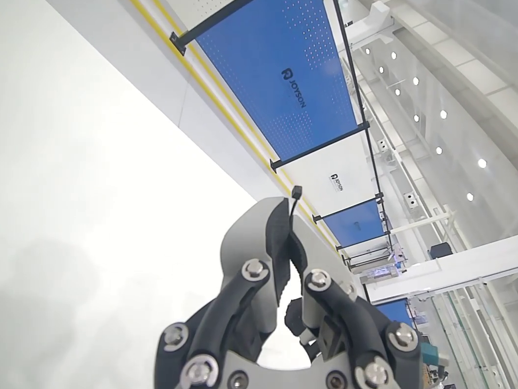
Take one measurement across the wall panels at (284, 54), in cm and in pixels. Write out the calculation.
Physical size ≈ 134.7 cm
Edges: (249, 1), (339, 137)
Size in the image = sqrt((339 - 249)^2 + (137 - 1)^2) = 163 px
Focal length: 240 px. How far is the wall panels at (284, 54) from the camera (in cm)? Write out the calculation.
Depth = focal length * physical size / size in the image = 240 * 134.7 / 163 = 198.3 cm
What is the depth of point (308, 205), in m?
3.45
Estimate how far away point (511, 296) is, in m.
4.19
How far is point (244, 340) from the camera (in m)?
0.08
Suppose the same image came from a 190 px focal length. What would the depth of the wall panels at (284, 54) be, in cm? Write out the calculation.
Depth = focal length * physical size / size in the image = 190 * 134.7 / 163 = 157.0 cm
